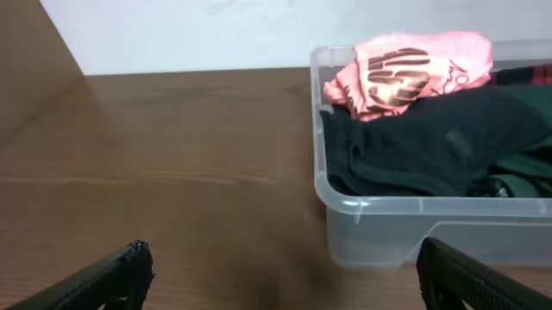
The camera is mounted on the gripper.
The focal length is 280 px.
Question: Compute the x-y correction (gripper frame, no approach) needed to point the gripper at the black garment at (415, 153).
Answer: right 0.116 metres / down 0.030 metres

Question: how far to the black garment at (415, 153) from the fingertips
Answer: around 0.186 metres

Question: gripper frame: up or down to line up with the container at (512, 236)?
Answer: down

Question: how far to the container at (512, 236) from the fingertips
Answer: around 0.270 metres

